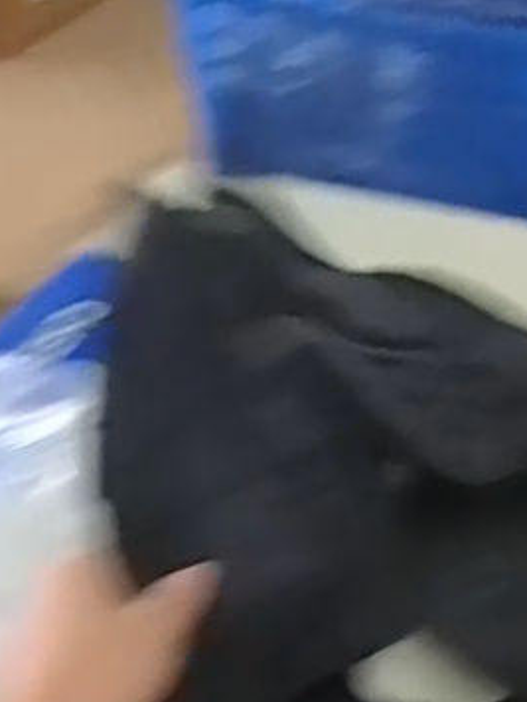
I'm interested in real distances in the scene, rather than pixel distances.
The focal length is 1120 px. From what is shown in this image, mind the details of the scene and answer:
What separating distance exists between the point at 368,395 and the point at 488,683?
149 millimetres

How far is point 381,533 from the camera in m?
0.476

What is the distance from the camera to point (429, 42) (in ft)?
5.239

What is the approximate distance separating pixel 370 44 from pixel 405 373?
1.195 m

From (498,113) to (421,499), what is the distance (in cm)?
122.2

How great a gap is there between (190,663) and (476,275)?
321 mm

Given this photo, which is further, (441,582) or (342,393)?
(342,393)

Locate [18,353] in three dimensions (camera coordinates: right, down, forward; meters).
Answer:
(-0.134, 0.002, 0.625)

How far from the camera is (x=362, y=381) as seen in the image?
20.59 inches

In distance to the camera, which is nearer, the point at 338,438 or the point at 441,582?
the point at 441,582

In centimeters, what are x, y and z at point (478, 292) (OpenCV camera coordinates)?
(12.2, -3.3, 62.6)

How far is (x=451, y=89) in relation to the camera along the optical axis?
5.309 feet

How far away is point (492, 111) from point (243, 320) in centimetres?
117.3

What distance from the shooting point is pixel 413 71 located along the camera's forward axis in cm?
163.0

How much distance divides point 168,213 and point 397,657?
229mm

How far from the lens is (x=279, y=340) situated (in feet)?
1.747

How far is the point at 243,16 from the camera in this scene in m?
1.660

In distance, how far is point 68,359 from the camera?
60.5cm

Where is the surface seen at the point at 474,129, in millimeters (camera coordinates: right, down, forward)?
(309, -323, 1632)

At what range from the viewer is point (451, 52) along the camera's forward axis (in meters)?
1.591
